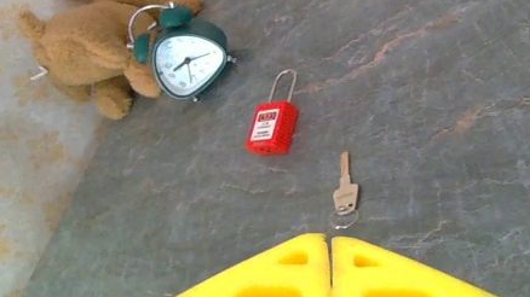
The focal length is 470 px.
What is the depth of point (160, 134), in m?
0.580
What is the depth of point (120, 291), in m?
0.471
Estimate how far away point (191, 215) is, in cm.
46.4
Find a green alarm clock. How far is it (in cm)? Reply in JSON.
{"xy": [191, 56], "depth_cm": 53.1}
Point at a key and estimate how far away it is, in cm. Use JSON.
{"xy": [345, 194], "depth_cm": 36.3}
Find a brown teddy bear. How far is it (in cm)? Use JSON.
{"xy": [79, 46], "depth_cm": 57.4}
